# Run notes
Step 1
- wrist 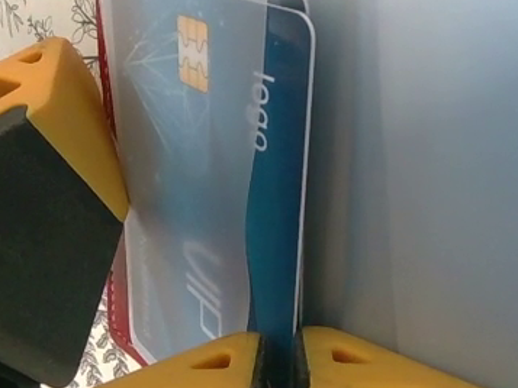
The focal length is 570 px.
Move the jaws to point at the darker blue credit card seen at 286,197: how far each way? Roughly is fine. Right by 0 in, then up by 1 in
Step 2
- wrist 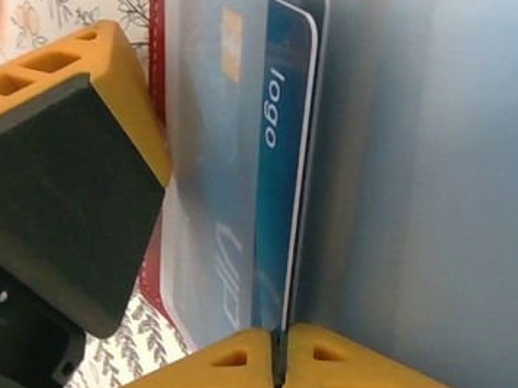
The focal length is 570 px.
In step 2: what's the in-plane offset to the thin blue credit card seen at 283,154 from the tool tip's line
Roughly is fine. Right by 0 in, then up by 1 in
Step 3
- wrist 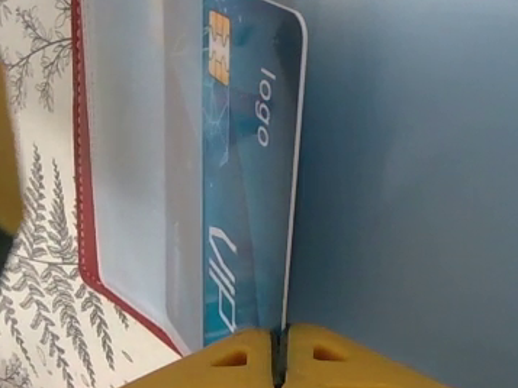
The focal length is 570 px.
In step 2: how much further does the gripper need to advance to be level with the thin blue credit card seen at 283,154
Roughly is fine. Approx. 1 in
